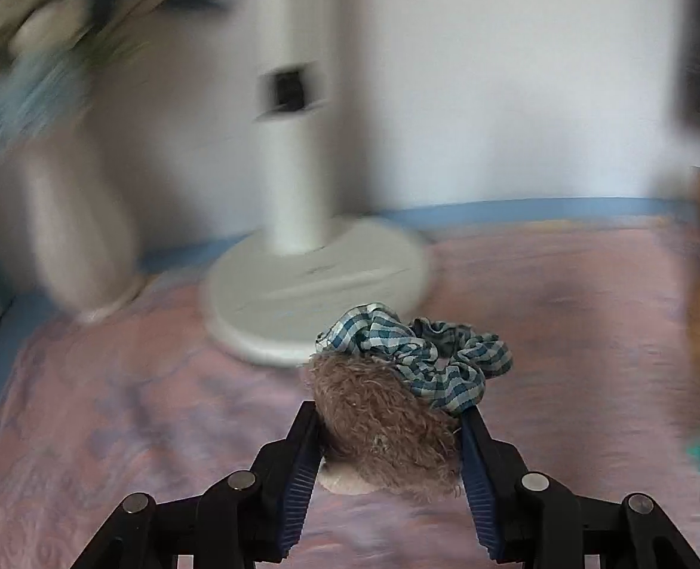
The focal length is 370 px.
Any idea how far point [526, 75] is from point [552, 192]?
(A) 5.0 cm
(B) 7.1 cm
(C) 10.0 cm
(D) 14.2 cm
(D) 14.2 cm
Point [331, 242] or point [552, 192], farther from camera?
(A) point [331, 242]
(B) point [552, 192]
(B) point [552, 192]
Which one is more distant from the lens: point [405, 297] or point [146, 504]?
(A) point [146, 504]
(B) point [405, 297]
(B) point [405, 297]
Estimate how far from the lens point [531, 400] is.
(A) 80.4 cm
(B) 176.6 cm
(C) 16.7 cm
(D) 36.6 cm
(C) 16.7 cm
Taking depth into account, what's the distance between point [146, 504] and point [531, 400]?
(A) 28.4 cm
(B) 10.9 cm
(C) 17.6 cm
(C) 17.6 cm
